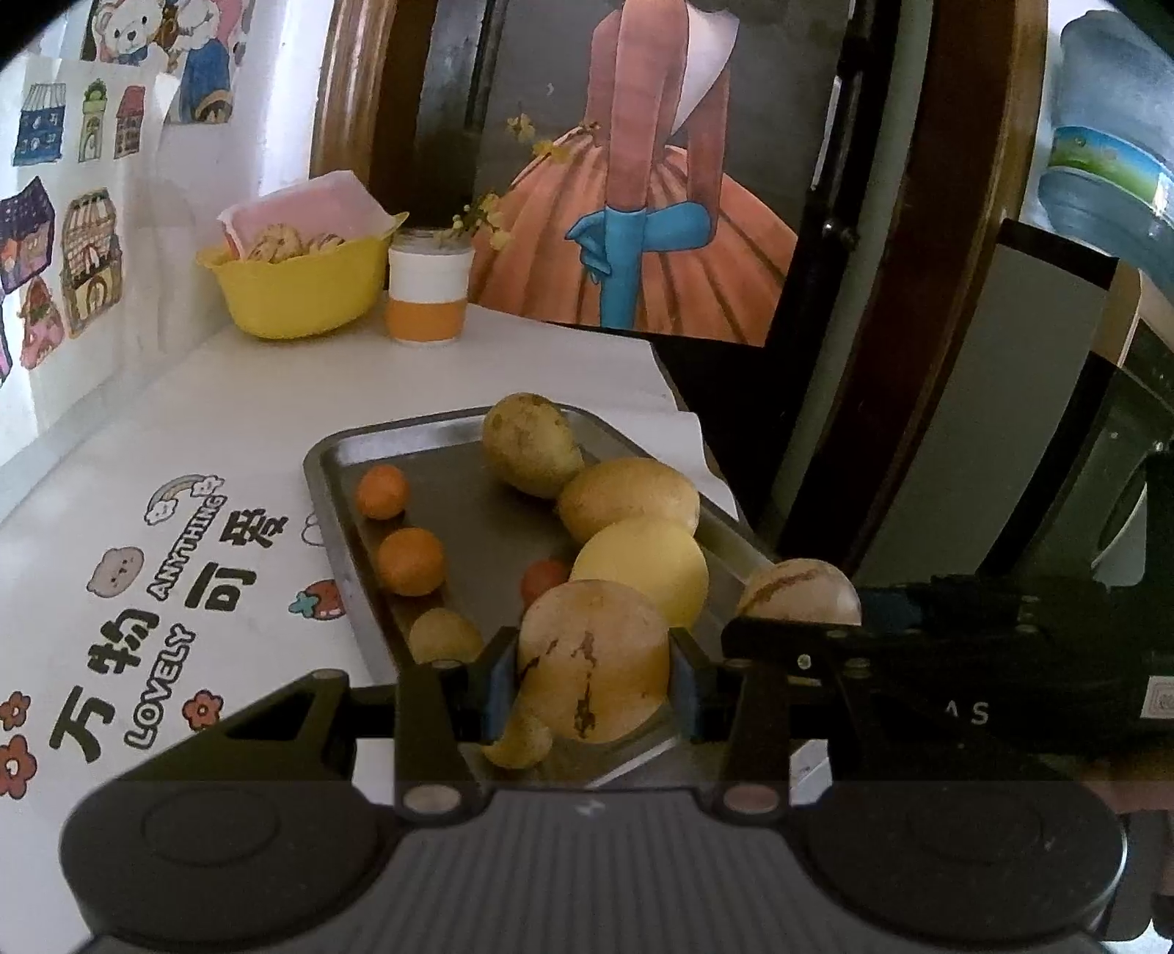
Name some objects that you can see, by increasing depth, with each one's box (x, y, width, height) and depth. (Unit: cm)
small orange fruit: [376, 528, 70, 69], 22.6 cm
small orange fruit: [356, 465, 53, 55], 26.5 cm
metal tray: [305, 406, 465, 379], 28.3 cm
yellow plastic basket: [197, 232, 196, 108], 41.8 cm
white and orange cup: [385, 230, 89, 115], 44.5 cm

